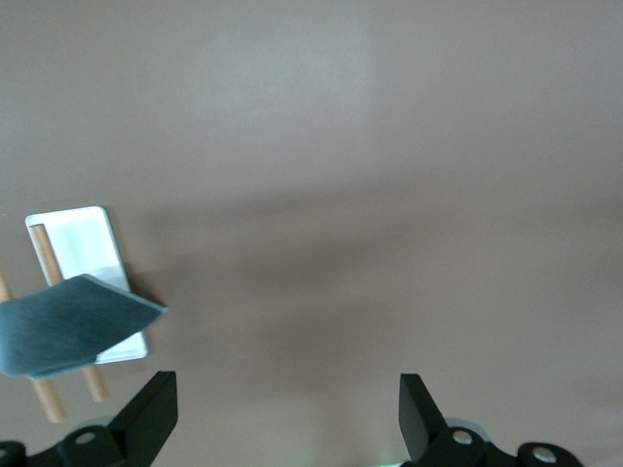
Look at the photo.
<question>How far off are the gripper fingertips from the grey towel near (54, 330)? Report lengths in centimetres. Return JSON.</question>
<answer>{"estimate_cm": 42.8}</answer>
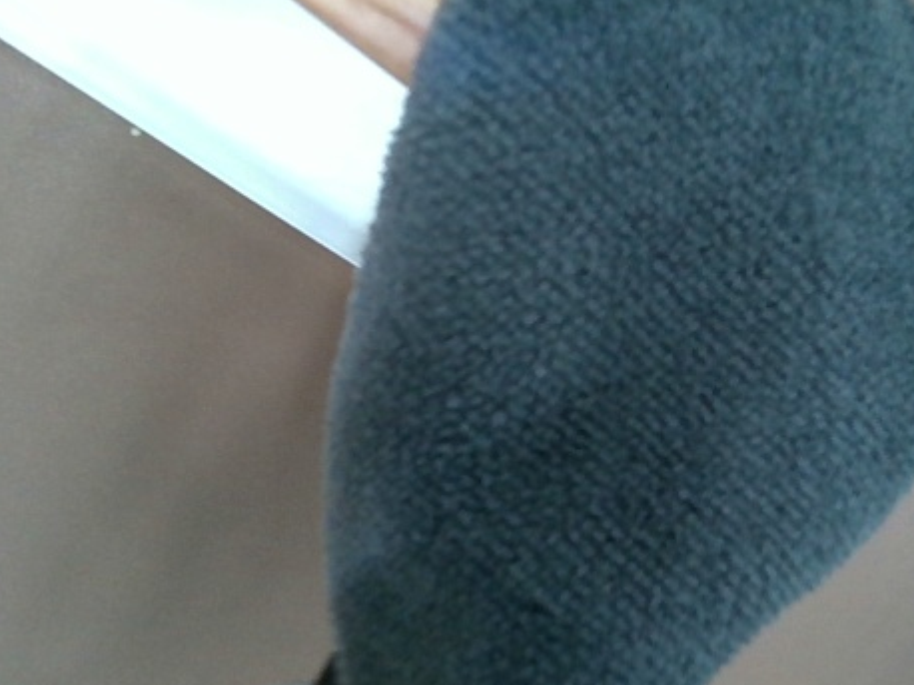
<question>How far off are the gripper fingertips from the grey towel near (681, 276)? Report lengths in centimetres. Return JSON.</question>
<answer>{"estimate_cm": 10.4}</answer>
